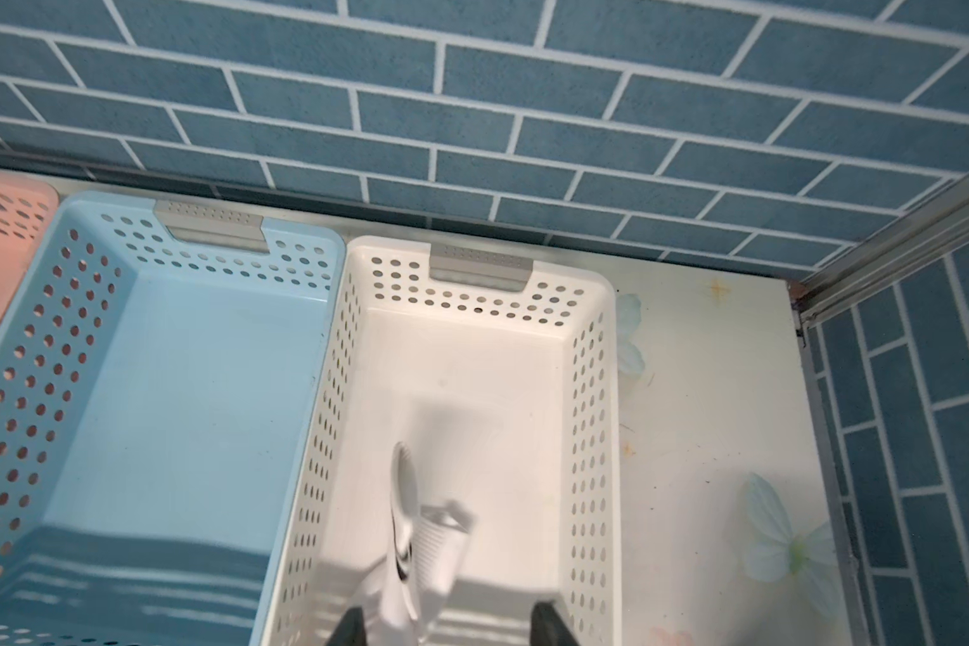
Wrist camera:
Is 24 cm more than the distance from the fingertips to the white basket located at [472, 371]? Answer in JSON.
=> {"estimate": false}
